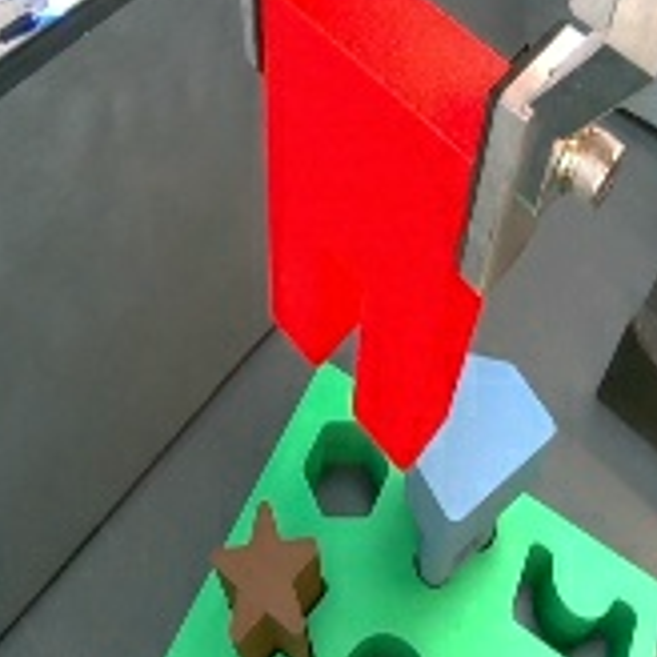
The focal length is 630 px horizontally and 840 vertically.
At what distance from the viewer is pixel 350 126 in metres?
0.146

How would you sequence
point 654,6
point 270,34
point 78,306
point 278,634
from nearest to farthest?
1. point 654,6
2. point 270,34
3. point 278,634
4. point 78,306

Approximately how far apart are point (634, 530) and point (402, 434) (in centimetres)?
29.9

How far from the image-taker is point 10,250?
1.296 ft

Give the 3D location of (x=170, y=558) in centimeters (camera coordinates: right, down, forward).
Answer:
(-10.5, 11.5, 42.9)

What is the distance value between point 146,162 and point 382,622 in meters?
0.274

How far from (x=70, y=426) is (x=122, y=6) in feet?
0.753

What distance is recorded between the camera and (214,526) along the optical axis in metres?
0.438

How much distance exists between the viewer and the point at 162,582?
1.387 ft

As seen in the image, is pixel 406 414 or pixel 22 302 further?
pixel 22 302

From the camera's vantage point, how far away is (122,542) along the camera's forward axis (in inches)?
17.11

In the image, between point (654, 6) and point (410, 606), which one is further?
point (410, 606)

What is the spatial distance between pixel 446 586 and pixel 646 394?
181 mm

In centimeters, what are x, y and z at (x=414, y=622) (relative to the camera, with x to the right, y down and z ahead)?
(4.8, 12.2, 35.8)

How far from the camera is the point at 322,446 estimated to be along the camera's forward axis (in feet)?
1.390

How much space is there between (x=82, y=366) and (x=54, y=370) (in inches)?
0.69

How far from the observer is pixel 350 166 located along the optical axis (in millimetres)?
153

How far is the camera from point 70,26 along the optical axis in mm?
434

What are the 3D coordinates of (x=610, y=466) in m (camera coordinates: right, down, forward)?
(0.199, 0.073, 0.445)

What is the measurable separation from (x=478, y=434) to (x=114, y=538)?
267 millimetres

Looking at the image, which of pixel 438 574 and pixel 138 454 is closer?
pixel 438 574

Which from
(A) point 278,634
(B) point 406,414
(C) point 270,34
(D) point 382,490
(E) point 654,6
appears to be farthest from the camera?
(D) point 382,490

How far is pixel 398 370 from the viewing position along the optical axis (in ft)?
0.604
